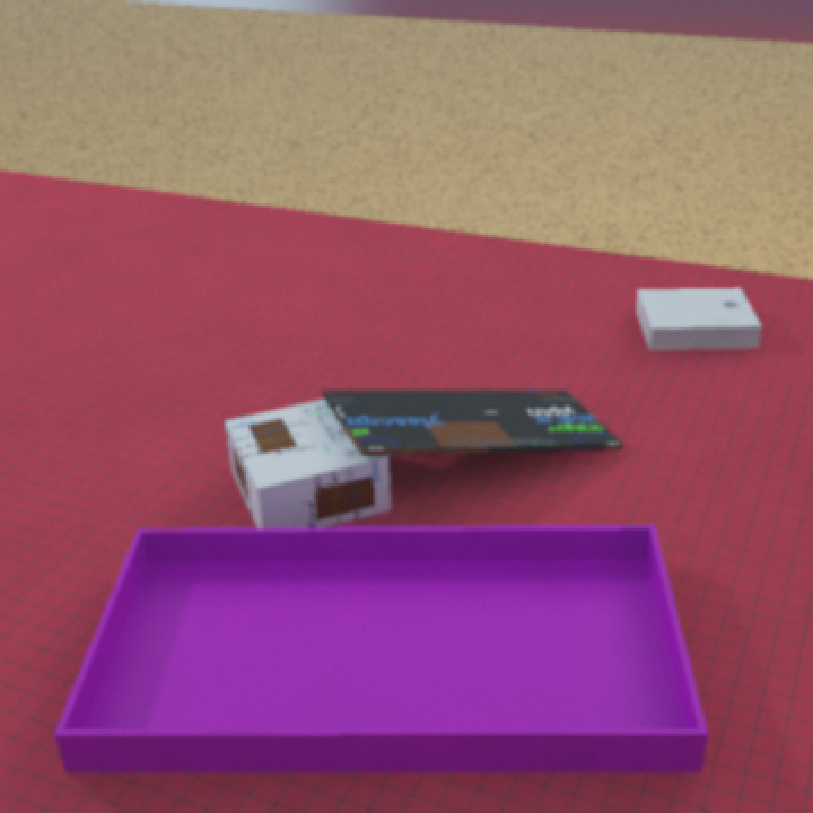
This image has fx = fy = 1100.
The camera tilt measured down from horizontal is 31°.
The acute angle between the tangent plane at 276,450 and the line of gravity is 90°.
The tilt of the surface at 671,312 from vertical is 90°.
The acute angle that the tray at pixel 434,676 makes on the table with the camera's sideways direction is 2°.
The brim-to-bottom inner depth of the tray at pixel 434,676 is 2 centimetres.
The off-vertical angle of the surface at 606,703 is 90°.
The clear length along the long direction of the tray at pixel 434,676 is 26 centimetres.
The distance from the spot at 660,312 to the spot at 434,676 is 38 centimetres.
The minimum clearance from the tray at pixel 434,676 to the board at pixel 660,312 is 24 centimetres.
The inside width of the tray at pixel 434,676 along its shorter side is 13 centimetres.
